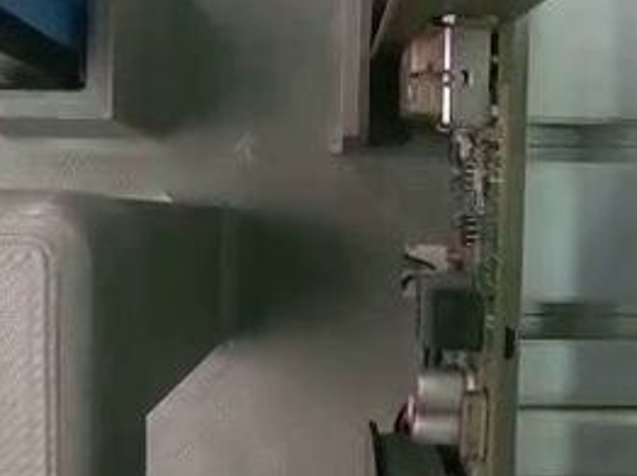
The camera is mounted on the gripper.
Q: Please determine whether the gpu seen at [482, 253] is closer to the camera than the spot at [212, 195].
A: yes
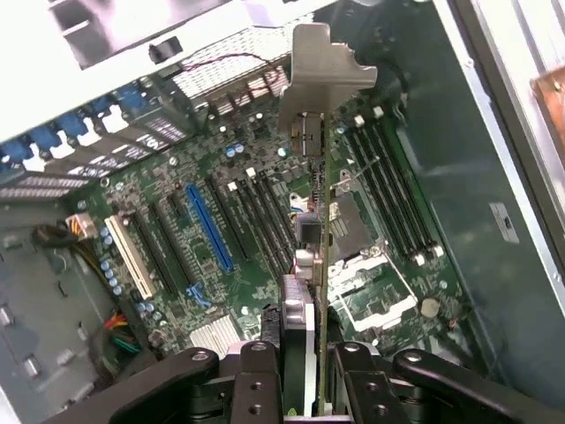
Q: Please determine whether the spot at [143, 55] is closer to the camera than the gpu seen at [320, 70].
A: no
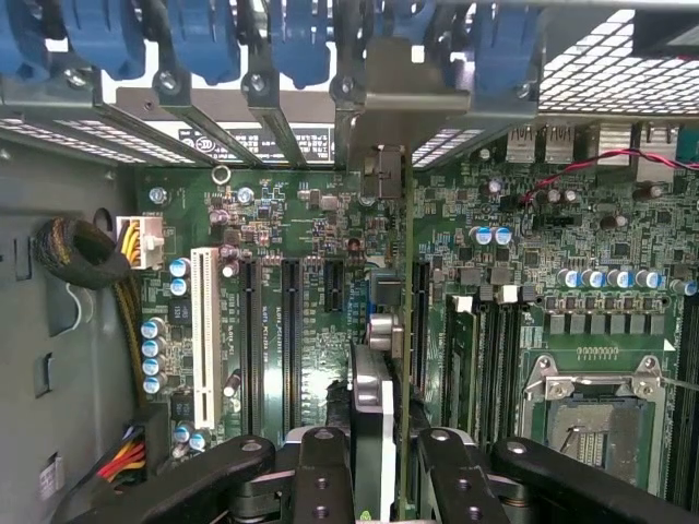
Q: Please determine whether the motherboard seen at [307, 329] is closer to the camera than the gpu seen at [403, 329].
A: no
